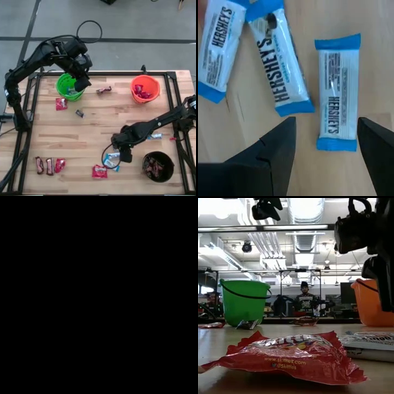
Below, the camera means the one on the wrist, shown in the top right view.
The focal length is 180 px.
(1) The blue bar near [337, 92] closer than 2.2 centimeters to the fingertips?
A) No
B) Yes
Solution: A)
